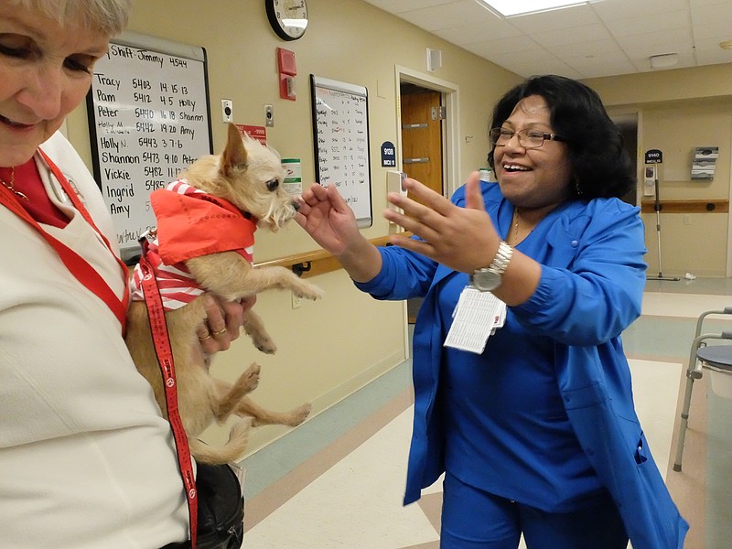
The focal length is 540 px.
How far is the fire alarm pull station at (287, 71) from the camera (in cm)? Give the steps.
Edge pixels: (285, 48), (288, 100)
Actual size ≈ 31.0 cm
Size in pixels = √((288 - 285)² + (100 - 48)²) = 52 px
Depth = focal length · actual size / size in pixels = 540 · 31.0 / 52 = 321.9 cm
